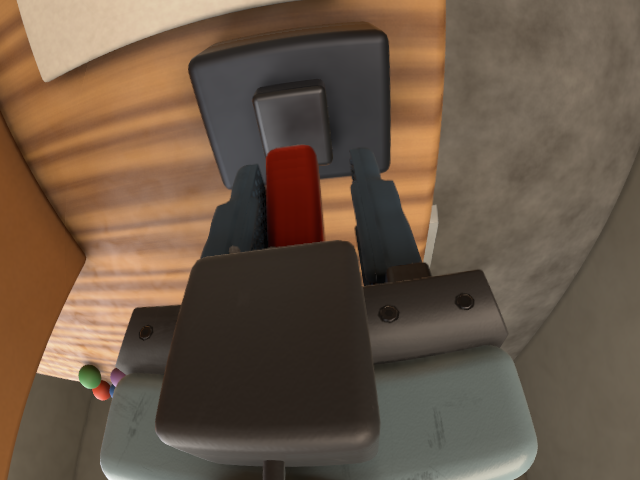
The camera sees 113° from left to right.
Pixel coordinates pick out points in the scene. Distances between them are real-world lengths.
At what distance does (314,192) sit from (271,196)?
18mm

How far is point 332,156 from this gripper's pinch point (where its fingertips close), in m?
0.039

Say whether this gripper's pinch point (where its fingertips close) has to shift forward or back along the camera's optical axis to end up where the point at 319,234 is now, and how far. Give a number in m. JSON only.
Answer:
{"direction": "back", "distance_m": 0.024}

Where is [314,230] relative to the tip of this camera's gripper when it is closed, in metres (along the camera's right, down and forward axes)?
(0.003, 0.025, -0.025)

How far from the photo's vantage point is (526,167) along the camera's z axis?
1119 millimetres

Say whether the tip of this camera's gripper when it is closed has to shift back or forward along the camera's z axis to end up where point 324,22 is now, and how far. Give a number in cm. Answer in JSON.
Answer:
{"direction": "forward", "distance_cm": 3.8}

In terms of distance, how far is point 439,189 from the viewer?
47.19 inches

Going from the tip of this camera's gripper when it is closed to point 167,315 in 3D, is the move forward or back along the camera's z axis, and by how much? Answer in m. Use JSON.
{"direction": "back", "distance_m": 0.078}

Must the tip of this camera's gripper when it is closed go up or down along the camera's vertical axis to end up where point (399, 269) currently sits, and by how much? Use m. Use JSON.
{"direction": "down", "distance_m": 0.037}

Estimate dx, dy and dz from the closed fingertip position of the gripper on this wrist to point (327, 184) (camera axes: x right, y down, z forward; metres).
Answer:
(0.013, -0.021, 0.137)

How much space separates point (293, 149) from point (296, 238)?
4.2 cm

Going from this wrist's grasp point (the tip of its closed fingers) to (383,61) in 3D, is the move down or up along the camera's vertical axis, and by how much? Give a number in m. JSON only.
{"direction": "up", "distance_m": 0.072}

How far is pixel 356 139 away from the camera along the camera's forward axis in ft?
0.648

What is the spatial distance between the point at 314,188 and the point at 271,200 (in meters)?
0.019

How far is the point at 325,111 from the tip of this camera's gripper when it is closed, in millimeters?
42

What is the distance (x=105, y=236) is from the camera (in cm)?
32.6

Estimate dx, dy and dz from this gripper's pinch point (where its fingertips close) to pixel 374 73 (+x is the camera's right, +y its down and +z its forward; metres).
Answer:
(0.037, -0.066, 0.012)

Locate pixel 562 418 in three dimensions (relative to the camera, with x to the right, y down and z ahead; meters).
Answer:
(1.791, 1.319, 1.669)

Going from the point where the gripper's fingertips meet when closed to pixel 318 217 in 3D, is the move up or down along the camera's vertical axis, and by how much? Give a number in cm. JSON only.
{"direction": "down", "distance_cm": 2.0}

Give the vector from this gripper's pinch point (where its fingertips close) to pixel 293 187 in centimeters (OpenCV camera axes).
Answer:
(-0.6, 0.7, -1.9)
